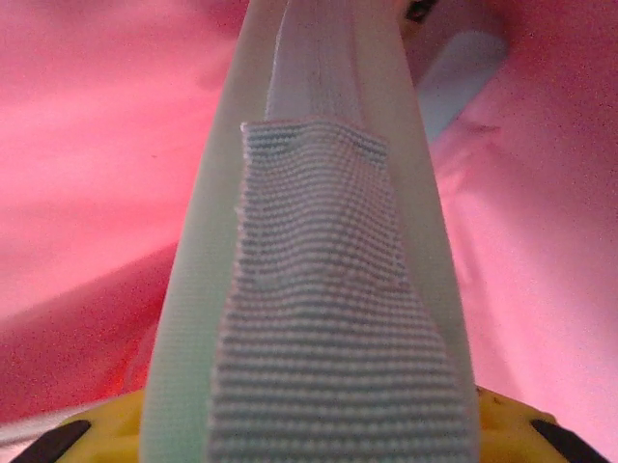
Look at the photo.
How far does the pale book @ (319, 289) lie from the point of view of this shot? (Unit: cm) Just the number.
5.7
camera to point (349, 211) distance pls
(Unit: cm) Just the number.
6.4
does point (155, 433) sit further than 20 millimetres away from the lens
yes
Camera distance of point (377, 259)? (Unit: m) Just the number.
0.064
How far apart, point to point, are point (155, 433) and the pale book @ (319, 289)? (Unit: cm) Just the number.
3.1
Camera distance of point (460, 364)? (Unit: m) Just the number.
0.061
